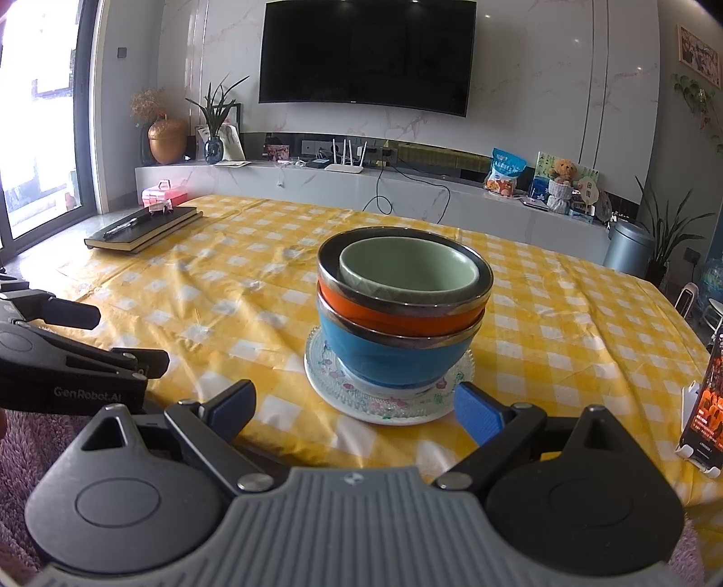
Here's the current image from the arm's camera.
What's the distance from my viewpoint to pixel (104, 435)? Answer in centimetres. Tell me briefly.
From the lens, pixel (104, 435) is about 6.6 cm away.
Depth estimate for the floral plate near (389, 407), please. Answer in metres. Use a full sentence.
Looking through the camera, the floral plate near (389, 407) is about 0.247 m away.
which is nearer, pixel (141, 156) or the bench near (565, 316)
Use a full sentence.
Comparing pixel (141, 156) with the bench near (565, 316), the nearer to the camera is the bench near (565, 316).
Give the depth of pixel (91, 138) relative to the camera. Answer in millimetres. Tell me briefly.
Pixel (91, 138) appears at a camera distance of 1695 mm.
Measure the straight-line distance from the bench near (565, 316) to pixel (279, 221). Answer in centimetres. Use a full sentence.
The real-world distance between the bench near (565, 316) and pixel (279, 221) is approximately 52.7 cm.
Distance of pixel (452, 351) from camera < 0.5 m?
Yep.
